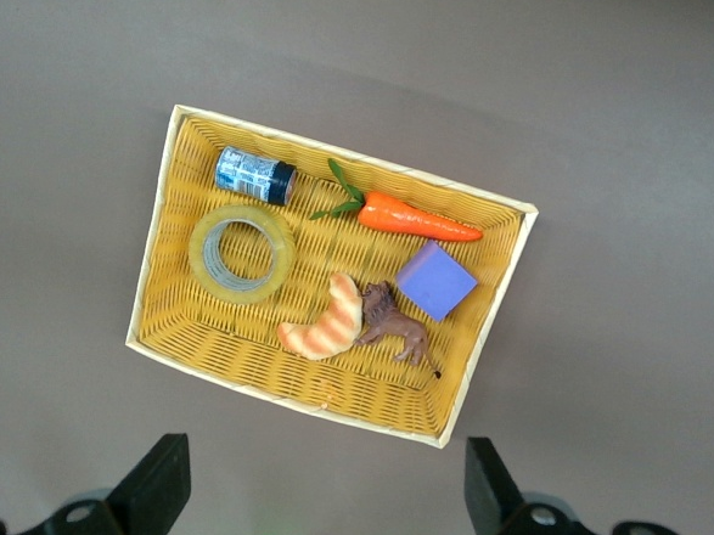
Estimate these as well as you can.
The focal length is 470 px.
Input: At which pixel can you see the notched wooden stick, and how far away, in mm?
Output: not in frame
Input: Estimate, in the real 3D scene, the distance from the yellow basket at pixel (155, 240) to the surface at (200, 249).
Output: about 48 millimeters
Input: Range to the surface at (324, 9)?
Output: about 520 millimeters
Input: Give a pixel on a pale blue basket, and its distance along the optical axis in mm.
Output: no pale blue basket in this image
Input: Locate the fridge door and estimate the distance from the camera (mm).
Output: no fridge door in view
